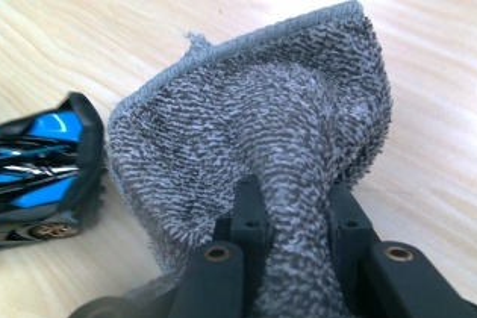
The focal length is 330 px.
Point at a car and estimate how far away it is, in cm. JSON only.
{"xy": [21, 168], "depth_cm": 15.8}
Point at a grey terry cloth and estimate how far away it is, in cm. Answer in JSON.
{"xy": [267, 108], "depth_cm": 9.8}
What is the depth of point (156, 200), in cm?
9.4
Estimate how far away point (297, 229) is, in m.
0.076
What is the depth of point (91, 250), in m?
0.167
